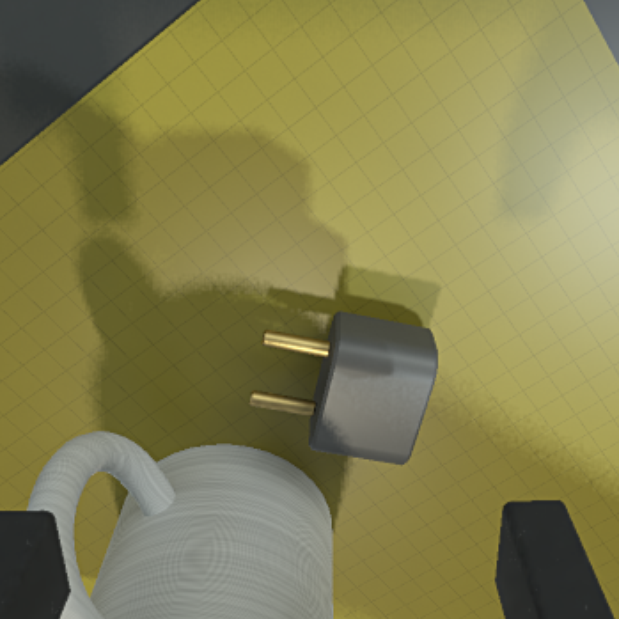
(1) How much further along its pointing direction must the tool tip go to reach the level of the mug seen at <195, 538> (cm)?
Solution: 3.7 centimeters along the approach axis.
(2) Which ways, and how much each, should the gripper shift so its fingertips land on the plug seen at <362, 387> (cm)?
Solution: Move 1.7 centimeters right, 0.3 centimeters up and 5.3 centimeters forward.
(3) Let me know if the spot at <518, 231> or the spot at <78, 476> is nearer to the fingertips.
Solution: The spot at <78, 476>.
